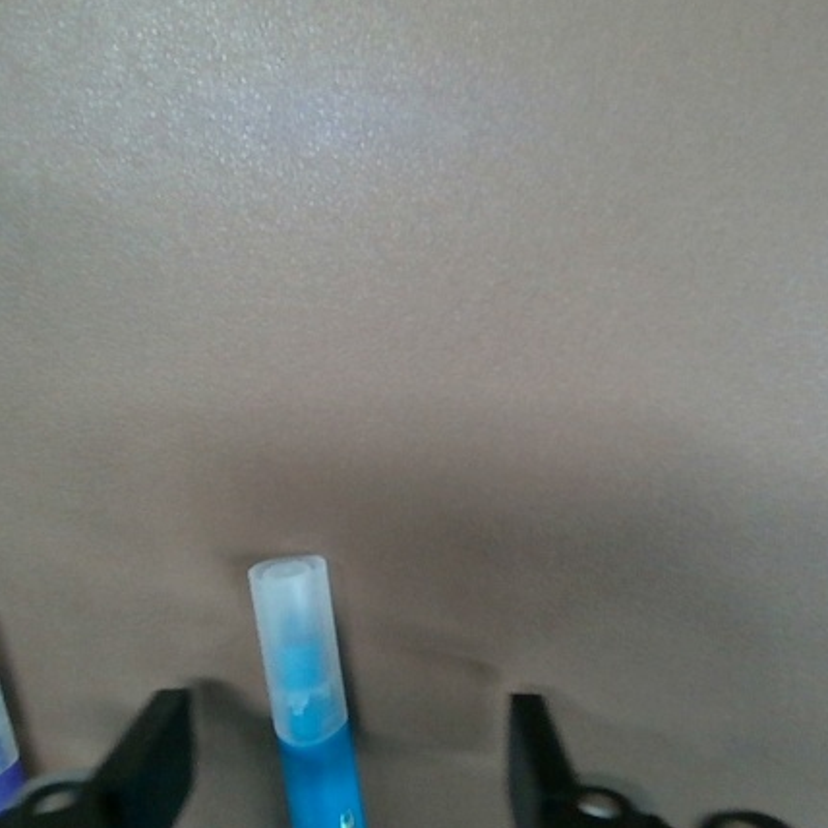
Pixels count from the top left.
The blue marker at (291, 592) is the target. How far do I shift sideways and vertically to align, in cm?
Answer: Left by 1.2 centimeters and up by 3.4 centimeters.
